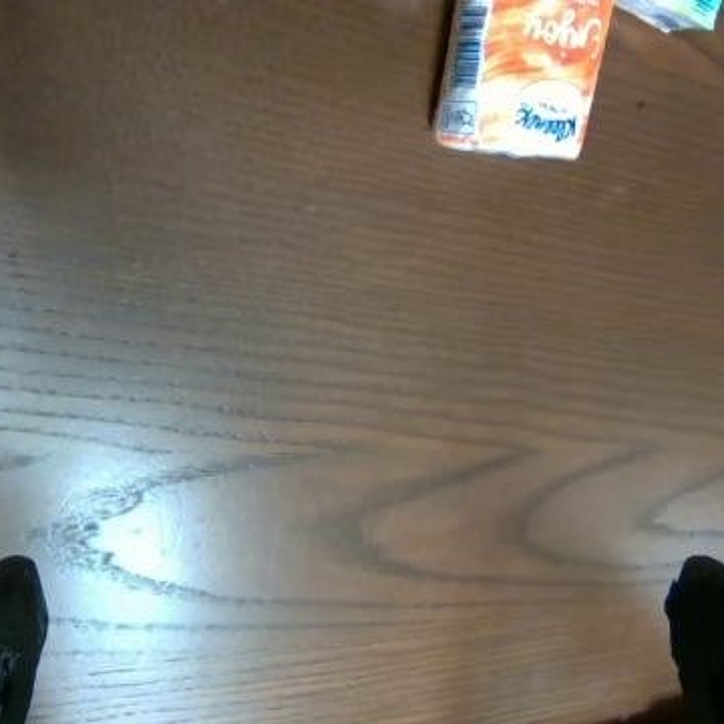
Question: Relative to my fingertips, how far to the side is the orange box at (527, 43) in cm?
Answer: right by 6.1

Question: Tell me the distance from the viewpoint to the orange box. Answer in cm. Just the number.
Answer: 22.0

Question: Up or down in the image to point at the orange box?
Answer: up

